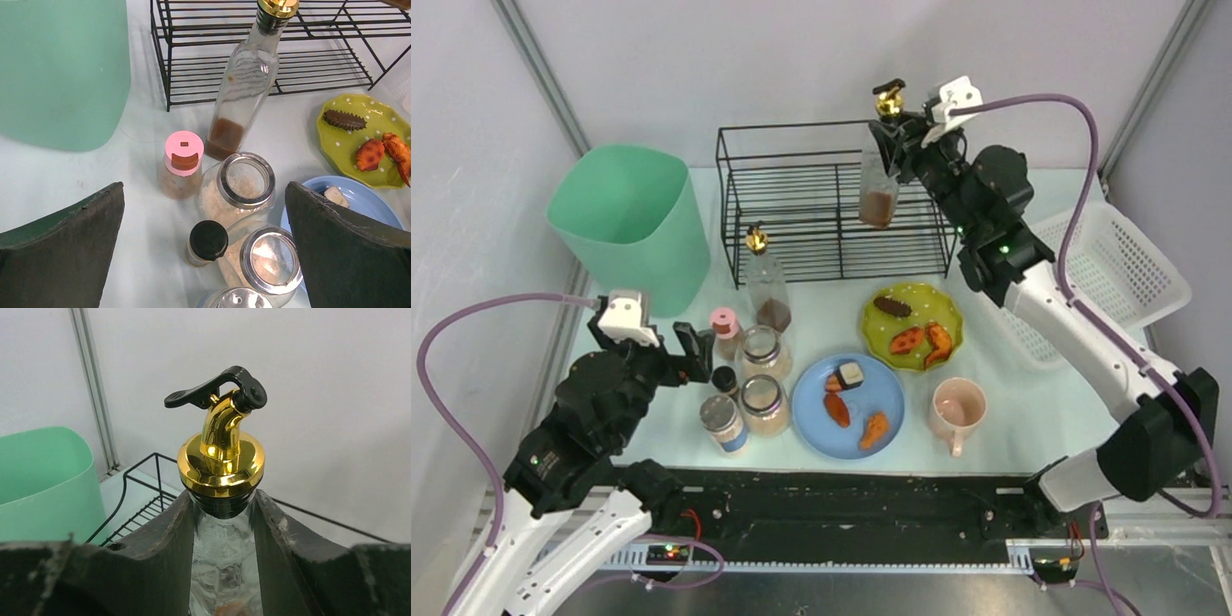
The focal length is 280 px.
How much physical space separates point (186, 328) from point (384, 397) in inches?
14.69

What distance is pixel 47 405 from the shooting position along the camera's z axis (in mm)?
716

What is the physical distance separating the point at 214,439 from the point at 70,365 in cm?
74.9

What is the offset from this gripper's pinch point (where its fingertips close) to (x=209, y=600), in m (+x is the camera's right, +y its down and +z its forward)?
(-0.008, 0.061, 0.006)

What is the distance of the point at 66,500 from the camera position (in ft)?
1.490

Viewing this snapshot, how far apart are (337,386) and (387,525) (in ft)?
0.890

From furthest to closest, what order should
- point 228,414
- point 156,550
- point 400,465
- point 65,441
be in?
point 65,441 > point 400,465 > point 228,414 > point 156,550

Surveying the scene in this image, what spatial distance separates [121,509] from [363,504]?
57.6 centimetres

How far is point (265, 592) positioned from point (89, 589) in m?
0.080

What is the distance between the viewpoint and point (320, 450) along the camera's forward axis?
0.489 meters

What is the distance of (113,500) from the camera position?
77.4 cm

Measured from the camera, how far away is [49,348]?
26.36 inches

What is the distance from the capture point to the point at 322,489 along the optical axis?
0.525 meters

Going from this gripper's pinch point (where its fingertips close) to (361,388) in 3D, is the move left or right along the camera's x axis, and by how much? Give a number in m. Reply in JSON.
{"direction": "right", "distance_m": 0.228}

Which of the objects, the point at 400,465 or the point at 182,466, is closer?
the point at 182,466

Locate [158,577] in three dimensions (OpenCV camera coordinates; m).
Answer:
(-0.011, 0.027, 0.065)

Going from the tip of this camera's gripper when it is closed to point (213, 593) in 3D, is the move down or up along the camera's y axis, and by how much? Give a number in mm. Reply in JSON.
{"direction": "down", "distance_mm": 55}

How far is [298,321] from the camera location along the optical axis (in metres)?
0.414

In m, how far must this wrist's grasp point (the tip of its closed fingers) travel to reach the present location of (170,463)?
0.631

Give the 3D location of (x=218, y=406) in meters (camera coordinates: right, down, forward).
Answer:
(0.005, -0.019, 0.094)

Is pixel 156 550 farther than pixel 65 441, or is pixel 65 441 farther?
pixel 65 441

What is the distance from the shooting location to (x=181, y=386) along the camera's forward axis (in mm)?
615

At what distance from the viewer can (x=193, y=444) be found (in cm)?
11.3

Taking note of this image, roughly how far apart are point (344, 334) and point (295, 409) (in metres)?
0.140

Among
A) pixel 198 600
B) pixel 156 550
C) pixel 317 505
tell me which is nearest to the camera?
pixel 156 550

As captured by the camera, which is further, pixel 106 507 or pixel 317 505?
pixel 106 507

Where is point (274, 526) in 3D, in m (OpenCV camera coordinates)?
(0.023, 0.022, 0.091)
